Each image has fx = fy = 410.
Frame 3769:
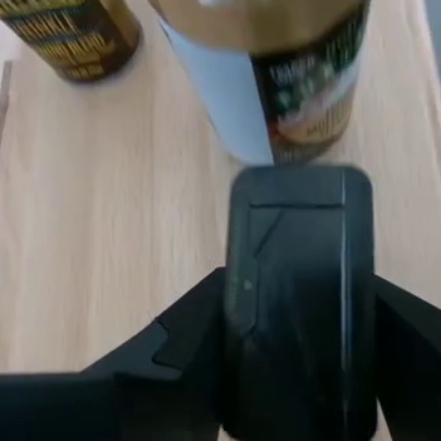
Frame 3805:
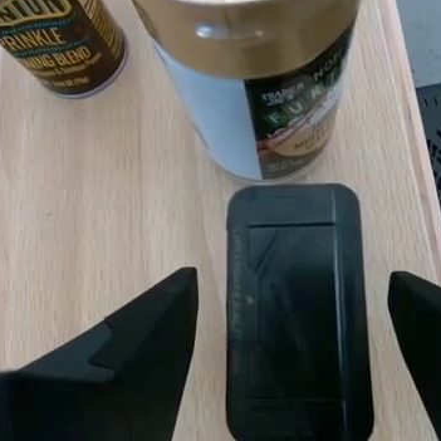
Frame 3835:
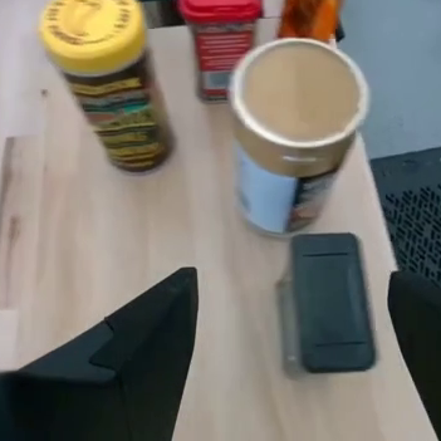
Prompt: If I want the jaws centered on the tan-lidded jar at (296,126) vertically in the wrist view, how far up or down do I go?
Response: Up: 3.2 centimeters

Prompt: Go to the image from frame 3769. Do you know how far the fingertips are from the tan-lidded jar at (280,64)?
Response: Around 5.7 centimeters

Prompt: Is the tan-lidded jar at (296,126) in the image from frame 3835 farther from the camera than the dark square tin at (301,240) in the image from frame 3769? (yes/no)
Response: Yes

